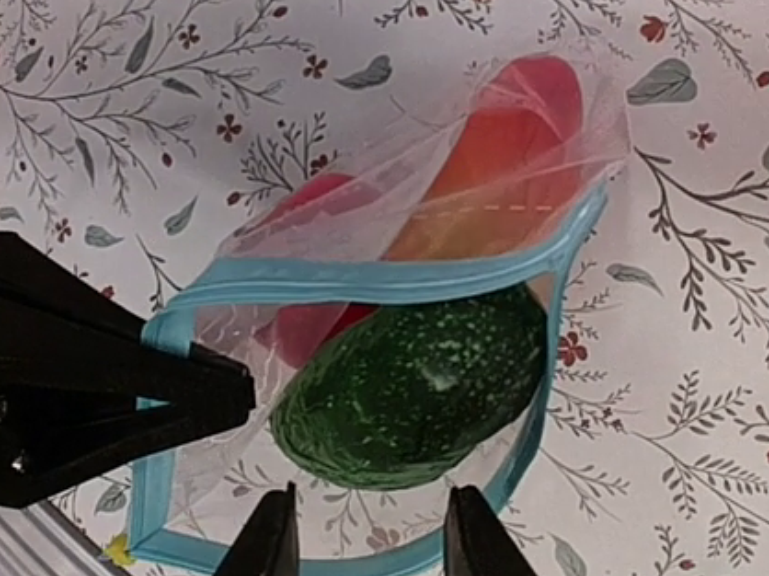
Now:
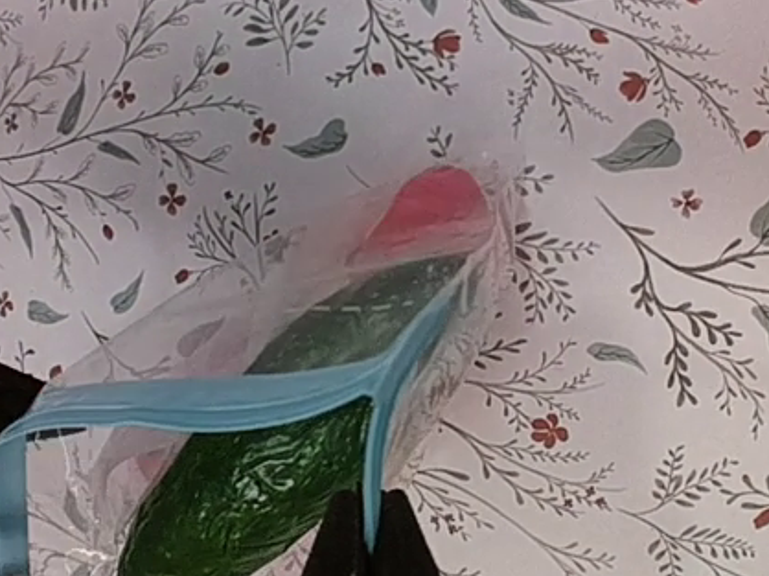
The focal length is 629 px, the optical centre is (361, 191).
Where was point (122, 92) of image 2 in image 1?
[187, 34]
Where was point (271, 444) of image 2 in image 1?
moved
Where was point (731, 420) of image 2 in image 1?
[745, 348]
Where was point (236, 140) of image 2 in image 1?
[290, 75]
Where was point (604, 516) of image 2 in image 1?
[620, 439]
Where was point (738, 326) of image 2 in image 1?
[752, 255]
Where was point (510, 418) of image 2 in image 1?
hidden
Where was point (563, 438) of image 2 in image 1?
[582, 357]
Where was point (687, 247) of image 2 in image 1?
[702, 177]
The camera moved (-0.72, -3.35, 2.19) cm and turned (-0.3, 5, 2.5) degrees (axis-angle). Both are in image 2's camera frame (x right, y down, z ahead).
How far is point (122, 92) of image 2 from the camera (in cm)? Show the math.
Match in image 1: (187, 34)
Lens distortion: too large to triangulate
Depth by eye ≈ 29.8 cm
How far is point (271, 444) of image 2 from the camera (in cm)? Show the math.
Match in image 1: it moved, so can't triangulate
Depth by eye ≈ 14.0 cm
